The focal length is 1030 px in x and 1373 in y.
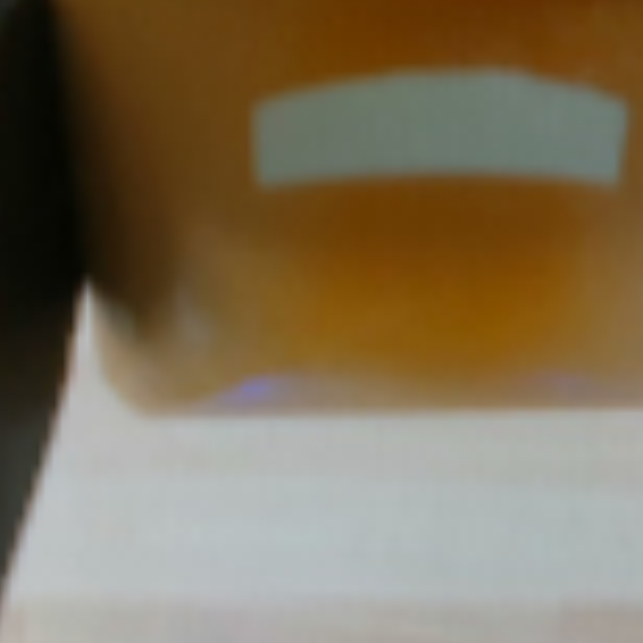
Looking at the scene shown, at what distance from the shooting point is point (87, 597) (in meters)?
0.31

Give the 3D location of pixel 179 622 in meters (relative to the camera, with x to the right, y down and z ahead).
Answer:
(-0.043, 0.068, 0.315)

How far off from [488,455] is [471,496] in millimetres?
12

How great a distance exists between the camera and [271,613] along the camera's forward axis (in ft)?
1.04

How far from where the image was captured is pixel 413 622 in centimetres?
32.5

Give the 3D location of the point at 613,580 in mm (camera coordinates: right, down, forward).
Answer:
(94, 62, 325)

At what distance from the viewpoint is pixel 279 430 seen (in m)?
0.29

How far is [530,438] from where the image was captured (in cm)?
29.8

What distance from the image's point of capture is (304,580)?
312 millimetres

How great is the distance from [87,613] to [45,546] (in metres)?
0.02

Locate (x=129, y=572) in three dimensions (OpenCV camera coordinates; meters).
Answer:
(-0.056, 0.055, 0.304)

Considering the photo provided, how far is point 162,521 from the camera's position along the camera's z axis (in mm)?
297

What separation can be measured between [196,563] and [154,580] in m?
0.01

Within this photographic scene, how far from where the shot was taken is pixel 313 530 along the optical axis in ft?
1.00

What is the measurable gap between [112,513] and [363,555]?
0.243ft

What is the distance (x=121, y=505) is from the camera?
0.962ft
